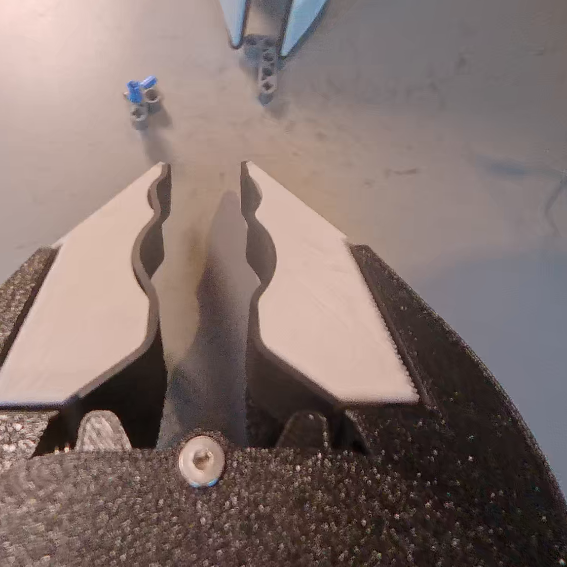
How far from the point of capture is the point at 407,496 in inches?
2.29

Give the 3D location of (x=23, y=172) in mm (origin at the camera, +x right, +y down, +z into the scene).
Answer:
(-110, -46, 147)

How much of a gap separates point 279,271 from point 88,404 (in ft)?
0.151

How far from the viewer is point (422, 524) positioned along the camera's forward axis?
5.6cm

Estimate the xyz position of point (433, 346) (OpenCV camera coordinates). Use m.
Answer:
(0.026, 0.010, 0.081)

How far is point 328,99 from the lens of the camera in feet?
0.593

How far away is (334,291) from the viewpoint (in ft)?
0.291

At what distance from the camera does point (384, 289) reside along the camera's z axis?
0.091 meters

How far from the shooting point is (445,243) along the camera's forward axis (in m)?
0.183

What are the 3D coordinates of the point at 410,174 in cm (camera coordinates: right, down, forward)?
(5.6, -5.0, 18.4)

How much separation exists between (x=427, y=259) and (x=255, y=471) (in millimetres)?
144

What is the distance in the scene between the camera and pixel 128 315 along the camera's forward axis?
76 millimetres

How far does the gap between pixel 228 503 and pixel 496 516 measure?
3.4 cm

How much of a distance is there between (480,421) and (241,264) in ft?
0.350

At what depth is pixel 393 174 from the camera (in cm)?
18.2

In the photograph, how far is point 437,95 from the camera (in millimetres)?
192
